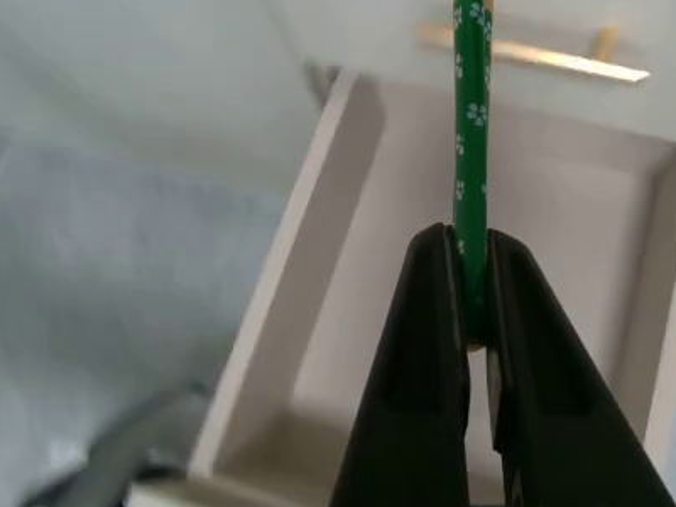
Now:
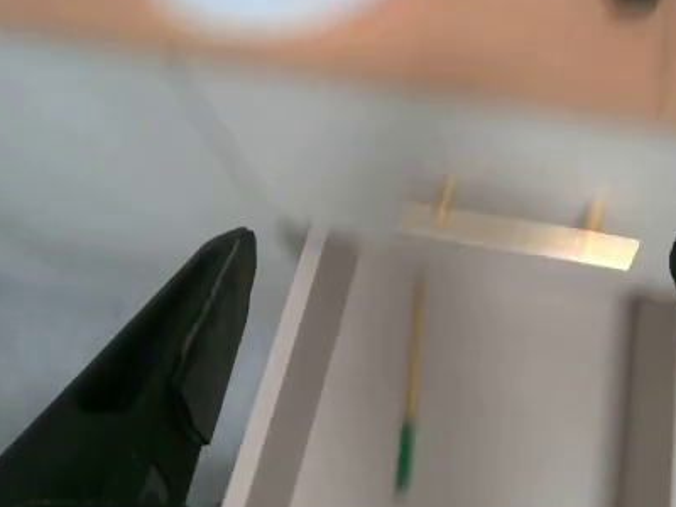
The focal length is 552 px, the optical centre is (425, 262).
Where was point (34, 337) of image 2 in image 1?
[85, 215]
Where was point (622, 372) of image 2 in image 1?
[634, 250]
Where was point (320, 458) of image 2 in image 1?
[340, 312]
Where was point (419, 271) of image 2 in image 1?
[444, 145]
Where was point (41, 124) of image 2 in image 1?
out of view
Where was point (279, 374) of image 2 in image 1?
[304, 216]
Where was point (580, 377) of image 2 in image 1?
[592, 252]
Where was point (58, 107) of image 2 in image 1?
out of view
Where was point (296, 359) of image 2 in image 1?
[320, 207]
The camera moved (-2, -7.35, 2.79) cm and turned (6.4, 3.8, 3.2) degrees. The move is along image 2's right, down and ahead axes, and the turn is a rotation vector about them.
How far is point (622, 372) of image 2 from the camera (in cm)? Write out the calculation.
Same point in image 1: (634, 250)
Lens distortion: small
With the camera's turn undone = (634, 250) rotated by (-6.4, -3.8, -3.2) degrees = (594, 301)
Shift in y = 301 - 372 = -71 px
Pixels from centre = 301 - 262 = 39 px
Depth = (focal length * move down - pixels from centre * move ahead) / shift = (552 * (-7.35) - 39 * 2.79) / (-71) = (-4057.2 - 108.81) / (-71) = -4166.01 / (-71) = 58.7 cm
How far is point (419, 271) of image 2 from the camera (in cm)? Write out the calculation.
Same point in image 1: (444, 145)
Lens distortion: small
With the camera's turn undone = (444, 145) rotated by (-6.4, -3.8, -3.2) degrees = (403, 208)
Shift in y = 208 - 271 = -63 px
Pixels from centre = 208 - 262 = -54 px
Depth = (focal length * move down - pixels from centre * move ahead) / shift = (552 * (-7.35) - (-54) * 2.79) / (-63) = (-4057.2 - (-150.66)) / (-63) = -3906.54 / (-63) = 62.0 cm
